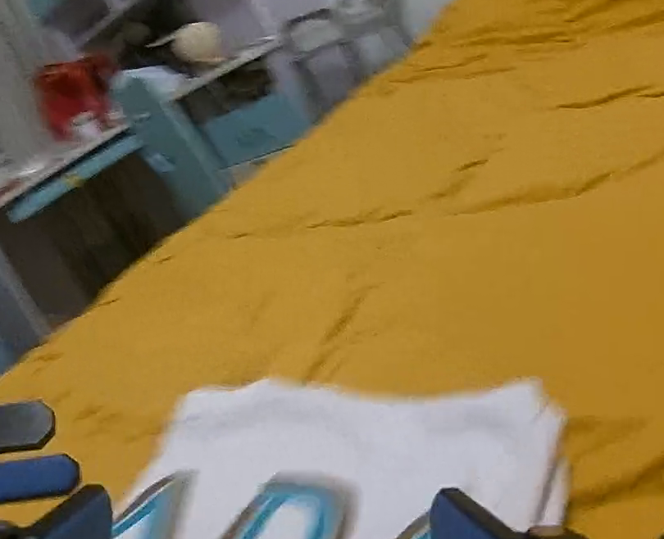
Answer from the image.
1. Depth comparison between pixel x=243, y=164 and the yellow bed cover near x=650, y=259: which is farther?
Pixel x=243, y=164 lies farther out.
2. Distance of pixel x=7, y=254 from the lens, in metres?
Somewhere near 2.125 metres.
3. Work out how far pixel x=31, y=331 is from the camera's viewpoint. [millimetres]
The camera is 2131 millimetres from pixel x=31, y=331.
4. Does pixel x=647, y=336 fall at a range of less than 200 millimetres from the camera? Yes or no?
No
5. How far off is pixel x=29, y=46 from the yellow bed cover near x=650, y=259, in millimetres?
The distance is about 2899 millimetres.
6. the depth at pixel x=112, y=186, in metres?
The camera is 2.808 metres from pixel x=112, y=186.
